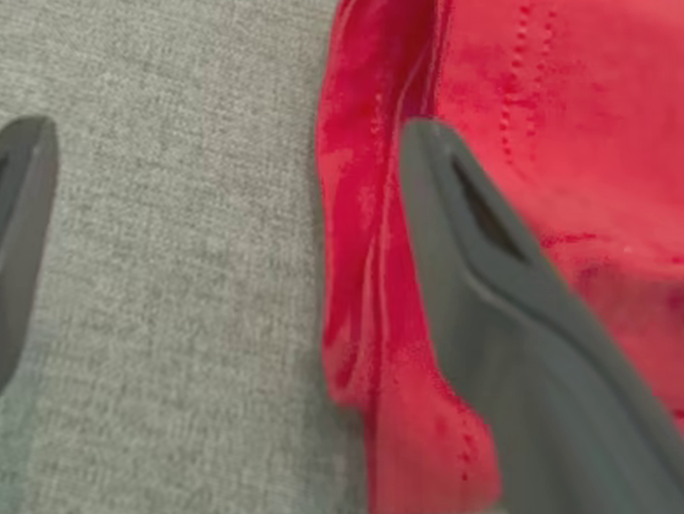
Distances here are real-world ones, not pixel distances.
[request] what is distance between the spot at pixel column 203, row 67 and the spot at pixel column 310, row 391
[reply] 6.5 centimetres.
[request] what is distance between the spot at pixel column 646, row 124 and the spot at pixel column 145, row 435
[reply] 9.7 centimetres.
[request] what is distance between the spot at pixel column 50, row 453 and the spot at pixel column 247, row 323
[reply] 3.6 centimetres.
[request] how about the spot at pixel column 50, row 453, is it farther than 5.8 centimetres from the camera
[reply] Yes.
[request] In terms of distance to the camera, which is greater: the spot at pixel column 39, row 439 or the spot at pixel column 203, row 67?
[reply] The spot at pixel column 203, row 67.
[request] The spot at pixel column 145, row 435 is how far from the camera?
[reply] 12.7 centimetres.
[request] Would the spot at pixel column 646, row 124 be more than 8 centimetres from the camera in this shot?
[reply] Yes.
